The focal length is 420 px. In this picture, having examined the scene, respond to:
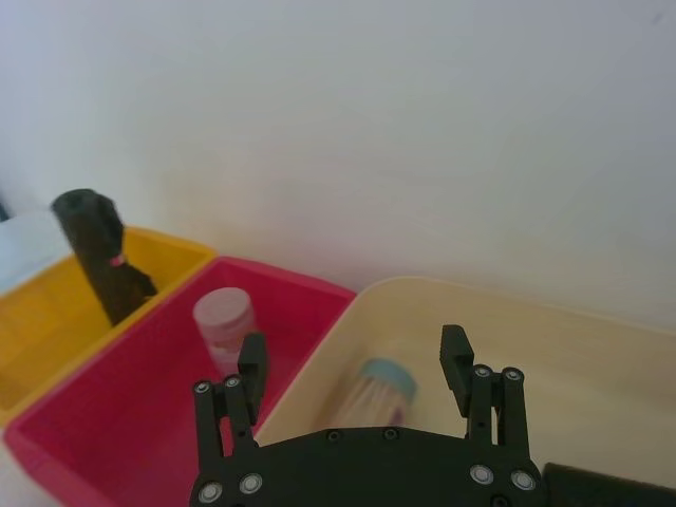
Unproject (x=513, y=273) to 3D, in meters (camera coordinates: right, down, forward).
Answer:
(0.160, 0.018, 0.382)

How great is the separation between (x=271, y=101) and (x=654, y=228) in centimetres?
34.0

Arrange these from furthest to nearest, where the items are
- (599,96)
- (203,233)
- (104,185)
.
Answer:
1. (104,185)
2. (203,233)
3. (599,96)

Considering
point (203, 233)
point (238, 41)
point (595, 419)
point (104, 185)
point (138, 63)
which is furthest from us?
point (104, 185)

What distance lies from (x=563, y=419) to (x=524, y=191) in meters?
0.188

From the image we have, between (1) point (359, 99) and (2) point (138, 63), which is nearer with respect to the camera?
(1) point (359, 99)

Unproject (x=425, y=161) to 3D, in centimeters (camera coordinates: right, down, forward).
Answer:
(7.4, -8.1, 36.3)

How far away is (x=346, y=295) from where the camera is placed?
381mm

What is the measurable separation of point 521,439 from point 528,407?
25.4cm

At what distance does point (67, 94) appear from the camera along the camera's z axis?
0.550m

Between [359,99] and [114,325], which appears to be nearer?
[359,99]

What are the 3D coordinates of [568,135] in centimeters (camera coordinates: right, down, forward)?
(16.4, -8.5, 29.6)

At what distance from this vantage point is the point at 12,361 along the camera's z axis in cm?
44.0

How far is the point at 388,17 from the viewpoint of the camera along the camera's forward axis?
31.2cm

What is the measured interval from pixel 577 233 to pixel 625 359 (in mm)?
106

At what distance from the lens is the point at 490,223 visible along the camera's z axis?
1.200 ft

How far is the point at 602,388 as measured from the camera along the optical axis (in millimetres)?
344

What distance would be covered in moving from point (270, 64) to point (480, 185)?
0.721 ft

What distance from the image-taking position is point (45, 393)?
0.317m

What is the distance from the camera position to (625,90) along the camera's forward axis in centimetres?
26.5

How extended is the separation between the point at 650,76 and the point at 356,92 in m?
0.208

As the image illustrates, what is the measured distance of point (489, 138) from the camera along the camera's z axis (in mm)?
326

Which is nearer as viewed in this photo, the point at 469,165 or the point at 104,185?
the point at 469,165
